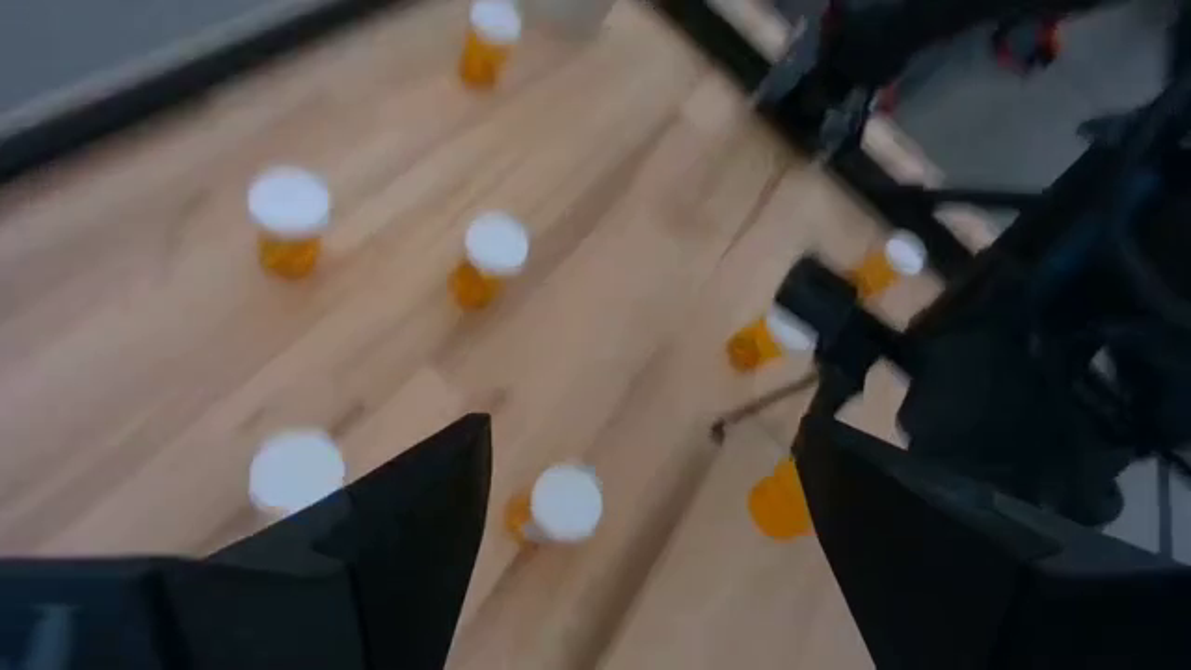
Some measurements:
1. What is the maximum extent of the white-capped orange bottle at x=287, y=194? Tell me briefly.
7.6cm or so.
2. Quick check: width of the cap at x=497, y=239? Tell me briefly.
Maybe 4.4cm.
